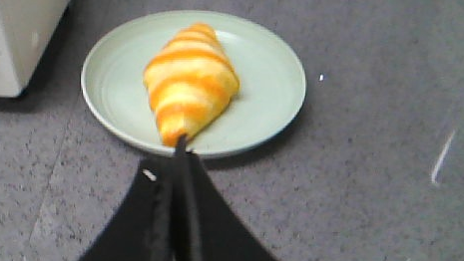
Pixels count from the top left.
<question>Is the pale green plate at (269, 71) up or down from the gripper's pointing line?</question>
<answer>down</answer>
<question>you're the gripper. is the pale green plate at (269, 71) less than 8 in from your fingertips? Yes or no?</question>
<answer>no</answer>
